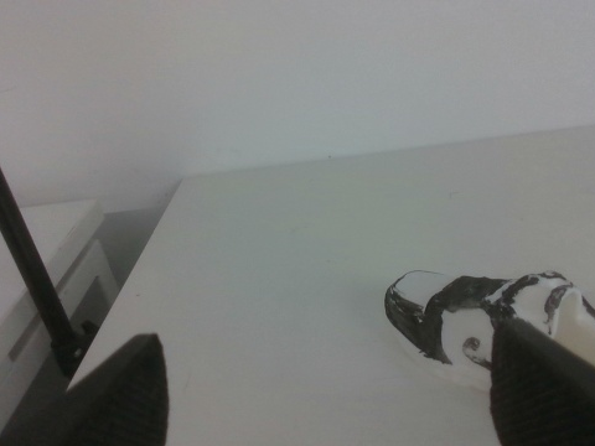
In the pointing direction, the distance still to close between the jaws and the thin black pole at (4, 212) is 31.0 cm.
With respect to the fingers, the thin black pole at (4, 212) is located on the left.
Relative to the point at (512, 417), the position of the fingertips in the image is higher.
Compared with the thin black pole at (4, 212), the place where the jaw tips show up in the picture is lower.
